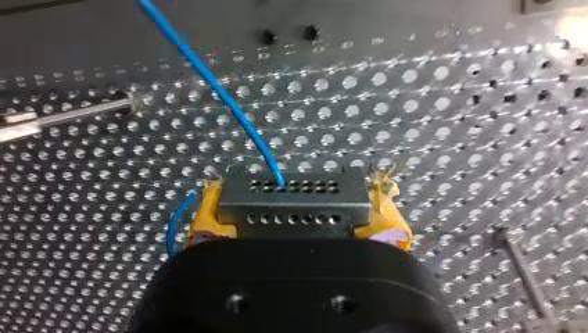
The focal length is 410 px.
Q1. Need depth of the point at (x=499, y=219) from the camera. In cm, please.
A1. 29.5

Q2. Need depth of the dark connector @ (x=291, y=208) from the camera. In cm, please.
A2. 11.7

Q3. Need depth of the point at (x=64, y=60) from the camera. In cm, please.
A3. 34.0

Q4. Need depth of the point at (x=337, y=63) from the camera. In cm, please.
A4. 28.8

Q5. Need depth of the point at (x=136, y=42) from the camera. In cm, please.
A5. 32.0

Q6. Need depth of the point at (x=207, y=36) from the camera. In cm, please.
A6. 30.5

